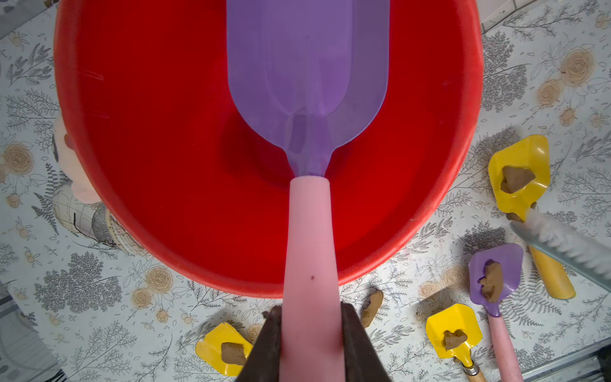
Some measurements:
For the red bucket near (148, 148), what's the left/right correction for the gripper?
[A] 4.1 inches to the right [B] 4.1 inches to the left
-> [B]
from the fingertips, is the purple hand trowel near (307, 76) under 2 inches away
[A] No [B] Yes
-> [A]
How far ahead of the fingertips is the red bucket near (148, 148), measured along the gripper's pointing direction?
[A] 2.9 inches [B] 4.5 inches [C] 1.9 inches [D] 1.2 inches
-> [A]
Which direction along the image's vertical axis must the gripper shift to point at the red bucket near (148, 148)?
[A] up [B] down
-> [A]
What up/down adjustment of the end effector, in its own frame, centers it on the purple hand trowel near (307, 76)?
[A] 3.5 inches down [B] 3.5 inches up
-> [B]
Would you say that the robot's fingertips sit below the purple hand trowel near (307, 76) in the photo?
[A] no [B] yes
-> [B]
